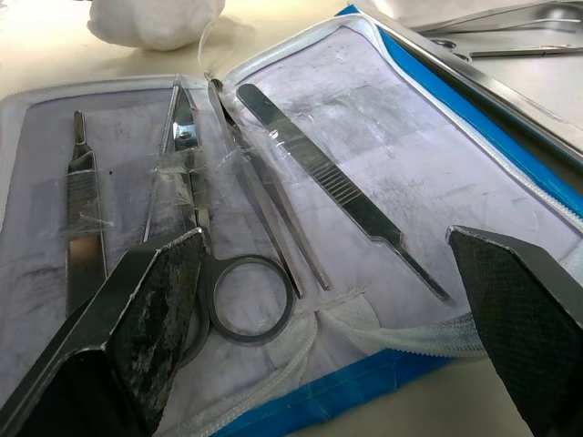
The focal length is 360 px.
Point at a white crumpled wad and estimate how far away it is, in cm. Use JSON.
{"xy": [156, 19], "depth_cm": 20.4}
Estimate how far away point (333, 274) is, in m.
0.101
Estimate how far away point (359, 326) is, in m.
0.090
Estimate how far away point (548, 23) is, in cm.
25.4
